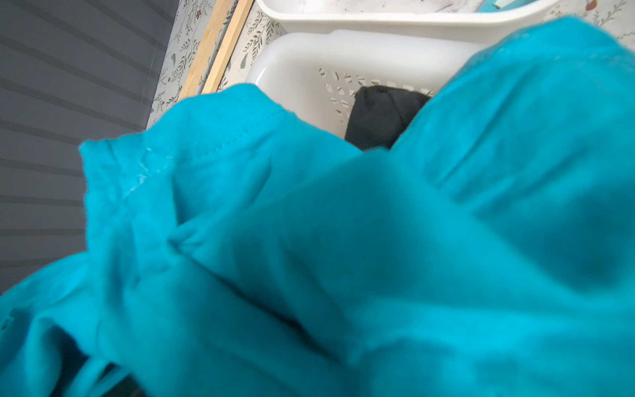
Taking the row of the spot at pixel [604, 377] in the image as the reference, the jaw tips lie above it.
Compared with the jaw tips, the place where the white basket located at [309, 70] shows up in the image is higher.
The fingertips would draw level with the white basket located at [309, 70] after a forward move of 12 centimetres.
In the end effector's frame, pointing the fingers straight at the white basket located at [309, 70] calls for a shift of 1 centimetre left and 9 centimetres up.
